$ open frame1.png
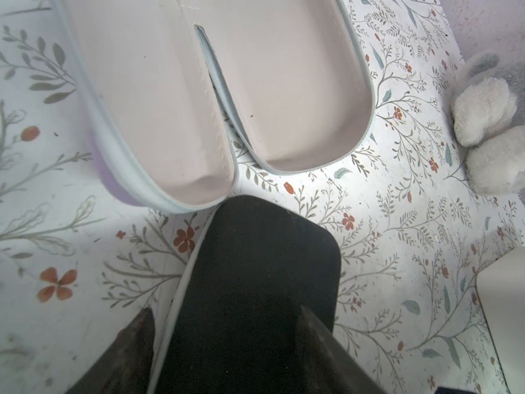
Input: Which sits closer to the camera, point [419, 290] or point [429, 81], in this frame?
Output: Point [419, 290]
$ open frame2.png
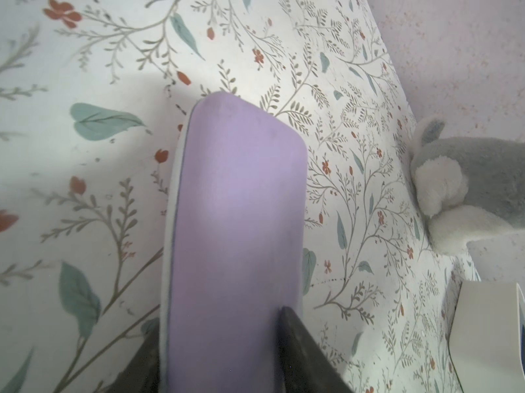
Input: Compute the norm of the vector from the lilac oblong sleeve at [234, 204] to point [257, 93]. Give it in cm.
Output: About 11.6 cm
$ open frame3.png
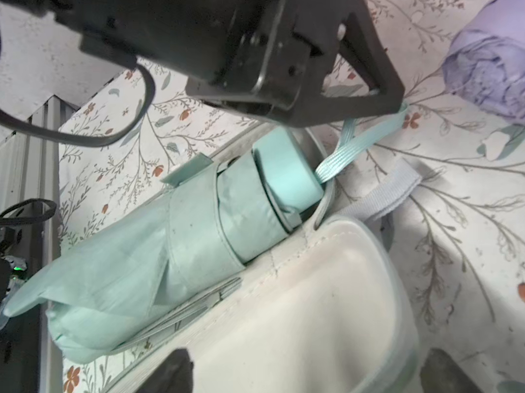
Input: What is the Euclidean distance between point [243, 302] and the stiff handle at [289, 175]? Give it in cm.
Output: About 6.4 cm
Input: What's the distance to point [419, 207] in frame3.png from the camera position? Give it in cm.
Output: About 15.9 cm
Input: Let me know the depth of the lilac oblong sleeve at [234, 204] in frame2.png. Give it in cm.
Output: About 8.7 cm
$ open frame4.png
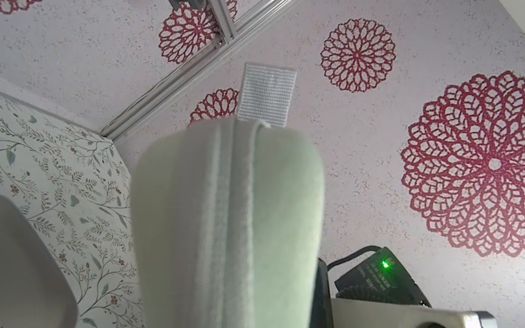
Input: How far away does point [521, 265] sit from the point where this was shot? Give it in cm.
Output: About 71.9 cm
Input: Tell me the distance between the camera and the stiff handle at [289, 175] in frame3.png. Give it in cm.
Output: About 16.1 cm
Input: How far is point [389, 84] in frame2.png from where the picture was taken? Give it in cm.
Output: About 39.2 cm
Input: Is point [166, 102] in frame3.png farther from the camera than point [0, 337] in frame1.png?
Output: Yes
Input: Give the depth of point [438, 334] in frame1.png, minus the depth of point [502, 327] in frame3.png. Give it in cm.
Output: 9.1 cm
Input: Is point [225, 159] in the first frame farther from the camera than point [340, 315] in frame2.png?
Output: No
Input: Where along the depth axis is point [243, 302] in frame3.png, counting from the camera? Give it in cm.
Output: About 17.1 cm
